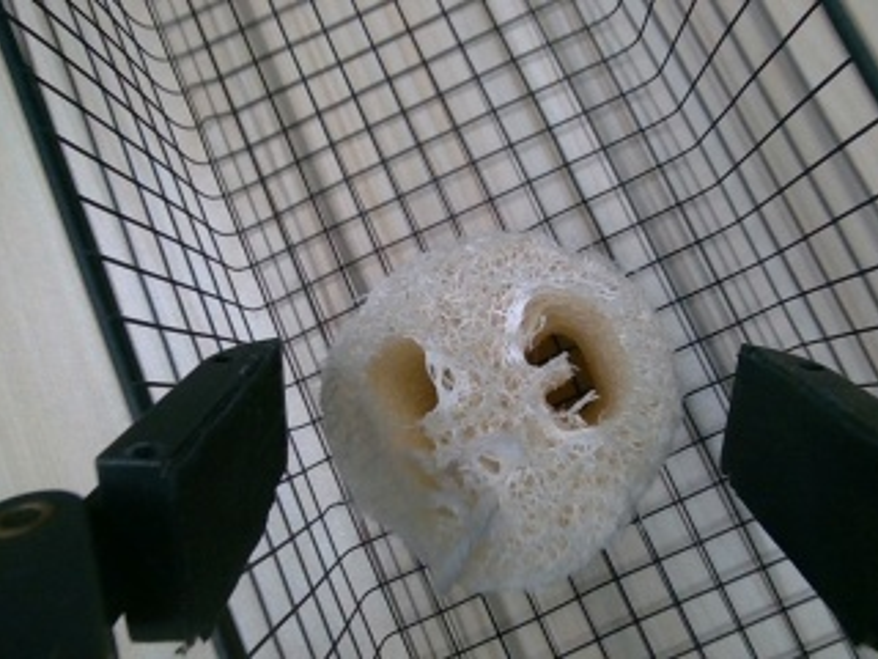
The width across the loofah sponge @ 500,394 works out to 59 mm.
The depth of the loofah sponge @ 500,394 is 99 mm.
